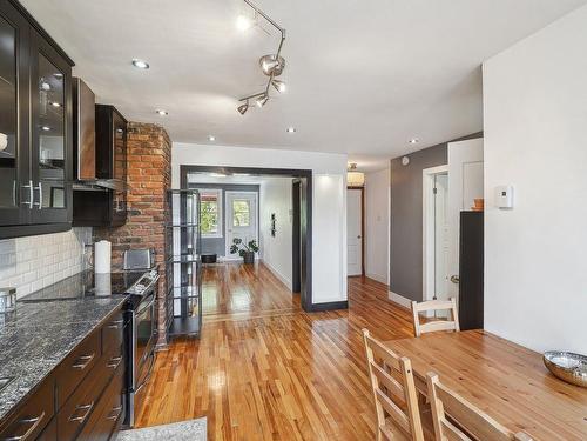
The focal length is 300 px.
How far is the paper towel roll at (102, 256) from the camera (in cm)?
288.3
